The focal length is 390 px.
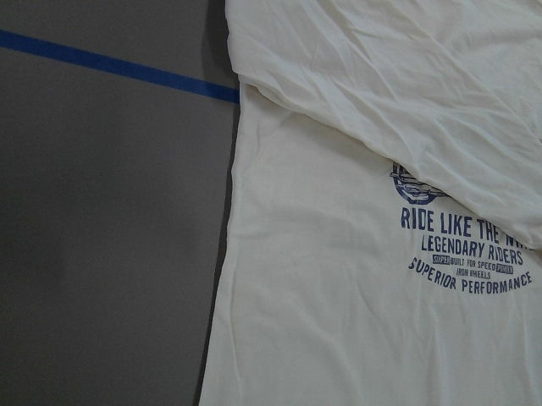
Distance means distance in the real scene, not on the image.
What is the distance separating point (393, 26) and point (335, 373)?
0.898 feet

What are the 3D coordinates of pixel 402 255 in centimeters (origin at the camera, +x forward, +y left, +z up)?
(29.9, -9.9, -3.8)

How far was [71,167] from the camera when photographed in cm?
23.3

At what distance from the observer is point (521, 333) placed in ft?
1.106

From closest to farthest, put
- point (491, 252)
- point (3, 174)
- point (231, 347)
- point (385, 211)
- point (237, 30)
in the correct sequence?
point (3, 174) → point (231, 347) → point (237, 30) → point (385, 211) → point (491, 252)

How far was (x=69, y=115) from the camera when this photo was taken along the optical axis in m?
0.235

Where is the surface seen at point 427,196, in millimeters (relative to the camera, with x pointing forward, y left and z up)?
(316, -125, 7)

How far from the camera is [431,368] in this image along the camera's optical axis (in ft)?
0.983

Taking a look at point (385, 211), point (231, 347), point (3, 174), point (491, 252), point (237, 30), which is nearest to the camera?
point (3, 174)

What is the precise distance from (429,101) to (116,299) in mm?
281

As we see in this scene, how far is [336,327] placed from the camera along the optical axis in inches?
10.85

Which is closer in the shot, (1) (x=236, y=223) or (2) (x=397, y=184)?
(1) (x=236, y=223)

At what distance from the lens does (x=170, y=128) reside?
255mm

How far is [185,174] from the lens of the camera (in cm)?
25.6

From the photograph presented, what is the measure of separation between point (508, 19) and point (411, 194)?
215 millimetres

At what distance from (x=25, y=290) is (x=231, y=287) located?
0.117 metres

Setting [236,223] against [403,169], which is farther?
[403,169]

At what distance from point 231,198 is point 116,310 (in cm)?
9.8

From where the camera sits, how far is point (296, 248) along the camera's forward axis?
272 millimetres

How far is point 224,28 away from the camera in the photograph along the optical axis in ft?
0.899

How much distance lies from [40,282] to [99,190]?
6.1cm

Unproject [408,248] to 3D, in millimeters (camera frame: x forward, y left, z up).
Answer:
(301, -105, -33)

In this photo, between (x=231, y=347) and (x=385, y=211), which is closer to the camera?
(x=231, y=347)
